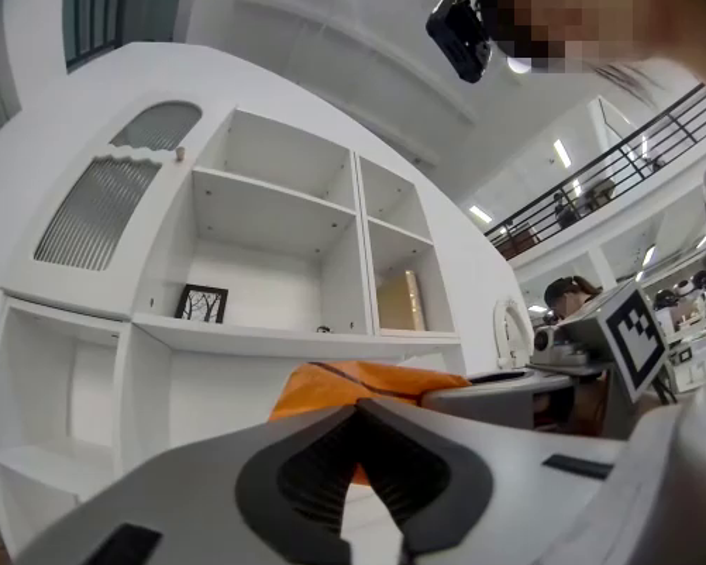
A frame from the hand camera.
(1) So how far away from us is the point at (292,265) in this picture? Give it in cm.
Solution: 61.7 centimeters
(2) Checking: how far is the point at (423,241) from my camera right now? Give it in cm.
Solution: 61.4 centimeters
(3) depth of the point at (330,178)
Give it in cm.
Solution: 70.9 centimeters
